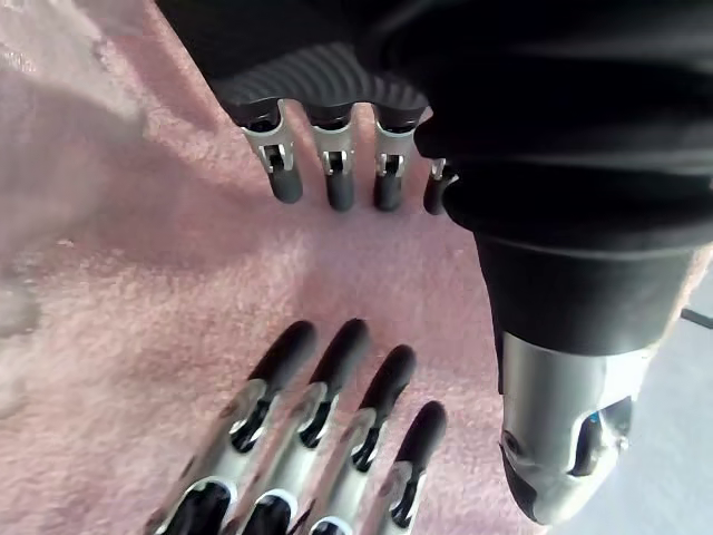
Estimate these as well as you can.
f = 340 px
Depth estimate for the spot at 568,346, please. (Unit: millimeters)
Its depth is about 63 millimeters.

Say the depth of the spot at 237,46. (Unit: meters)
The depth is 0.064 meters.

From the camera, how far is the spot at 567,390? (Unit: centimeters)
6.8 centimeters.

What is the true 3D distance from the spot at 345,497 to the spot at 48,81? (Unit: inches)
Approximately 7.4 inches.

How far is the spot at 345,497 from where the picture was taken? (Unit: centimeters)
The depth is 10.1 centimeters.

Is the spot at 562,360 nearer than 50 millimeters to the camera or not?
no

